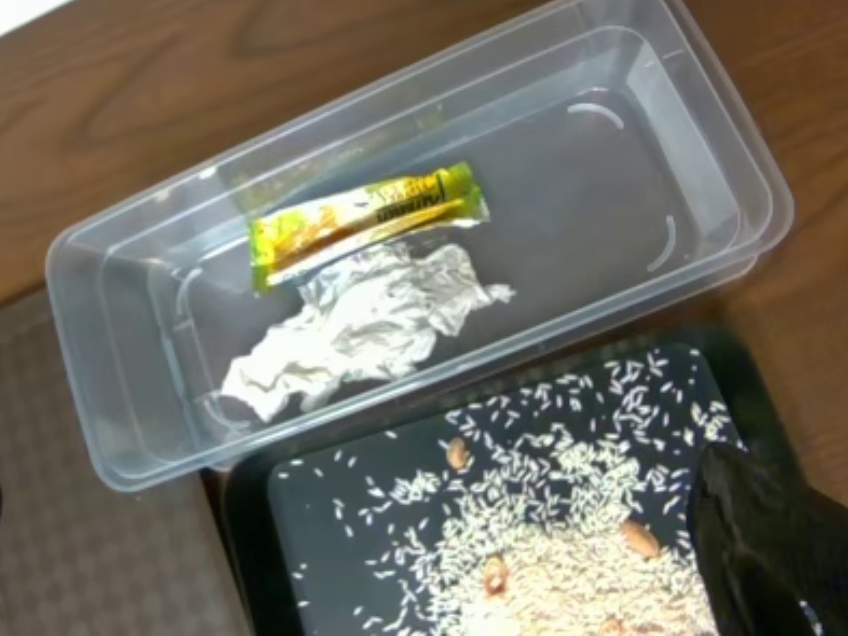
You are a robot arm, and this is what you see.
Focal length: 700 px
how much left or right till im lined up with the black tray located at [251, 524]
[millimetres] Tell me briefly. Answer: For the black tray located at [251, 524]: 49 mm to the left.
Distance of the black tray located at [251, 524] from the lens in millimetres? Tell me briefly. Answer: About 399 mm from the camera.
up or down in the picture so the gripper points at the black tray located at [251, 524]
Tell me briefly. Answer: Go down.
